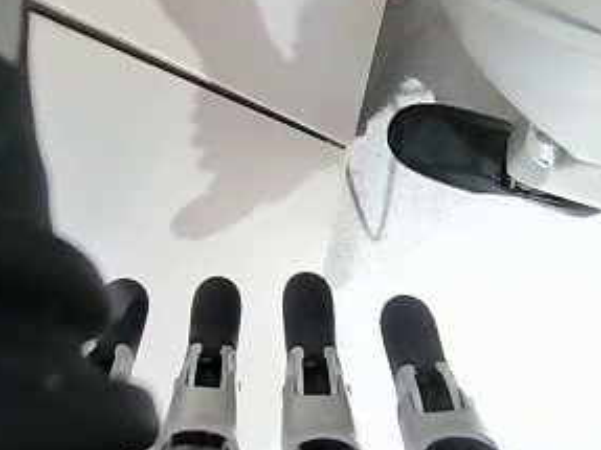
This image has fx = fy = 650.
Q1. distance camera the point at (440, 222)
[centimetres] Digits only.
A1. 56.9

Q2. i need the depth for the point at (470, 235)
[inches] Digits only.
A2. 22.3

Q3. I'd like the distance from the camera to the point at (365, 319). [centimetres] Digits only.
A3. 58.5

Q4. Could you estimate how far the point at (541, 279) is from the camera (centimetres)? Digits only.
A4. 56.3

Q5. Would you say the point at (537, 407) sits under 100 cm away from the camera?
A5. yep

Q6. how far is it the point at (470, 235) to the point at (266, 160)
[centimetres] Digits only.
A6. 29.9

